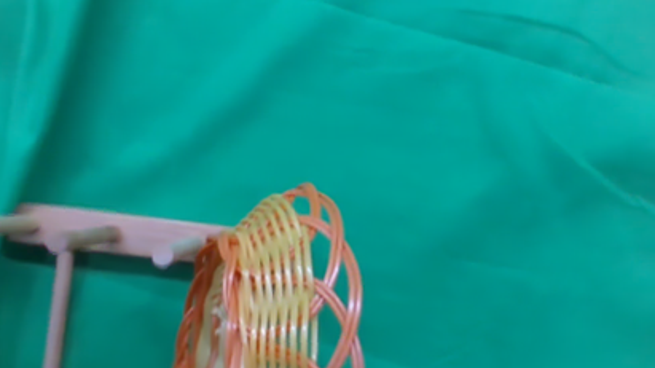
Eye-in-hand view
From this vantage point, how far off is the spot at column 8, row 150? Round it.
The camera is 39 cm from the spot at column 8, row 150.
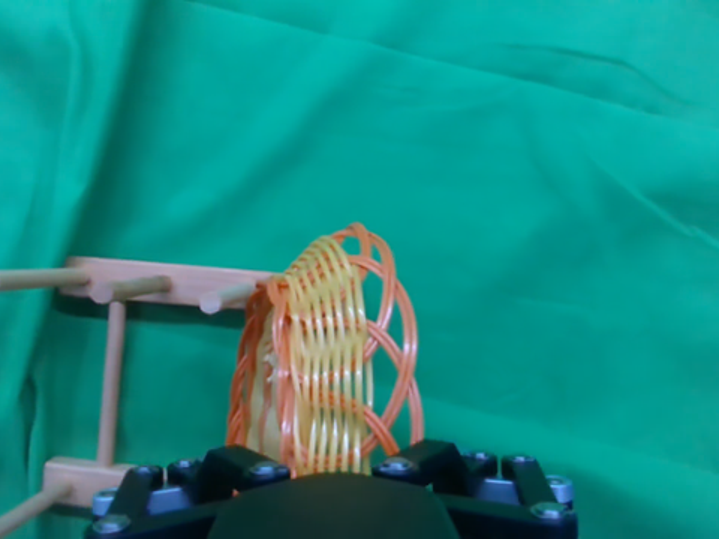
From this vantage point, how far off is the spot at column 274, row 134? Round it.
The camera is 37 cm from the spot at column 274, row 134.
